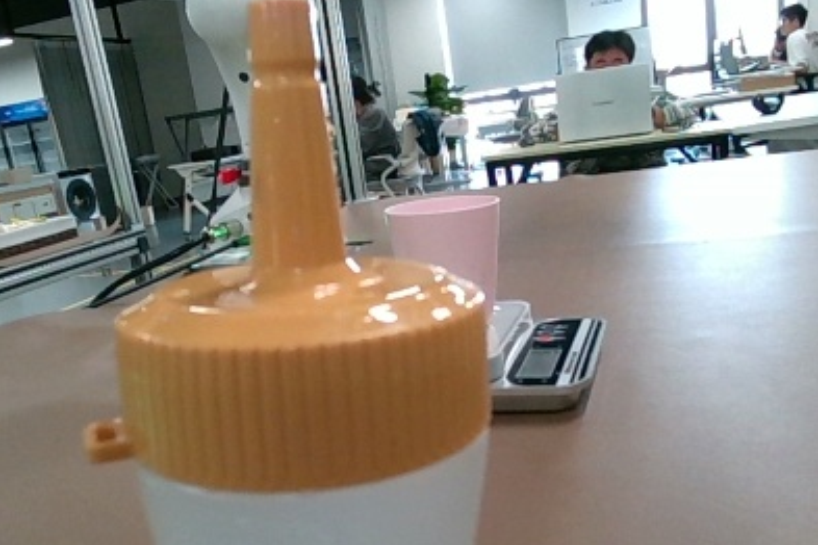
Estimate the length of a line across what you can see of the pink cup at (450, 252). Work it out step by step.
True size ≈ 6.6 cm
Opposite edges: (394, 252), (496, 252)
Size in pixels = 496 - 394 = 102 px
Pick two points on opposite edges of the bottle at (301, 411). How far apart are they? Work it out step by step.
True size ≈ 5.1 cm
Opposite edges: (123, 411), (488, 411)
Size in pixels = 488 - 123 = 365 px
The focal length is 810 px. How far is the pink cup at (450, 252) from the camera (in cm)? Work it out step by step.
Depth = focal length × true size / size in pixels = 810 × 6.6 / 102 = 52.4 cm
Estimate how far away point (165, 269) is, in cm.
115.4
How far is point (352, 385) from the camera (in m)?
0.101
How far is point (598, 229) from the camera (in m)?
1.059
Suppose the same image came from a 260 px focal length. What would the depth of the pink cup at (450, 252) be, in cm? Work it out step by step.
Depth = focal length × true size / size in pixels = 260 × 6.6 / 102 = 16.8 cm
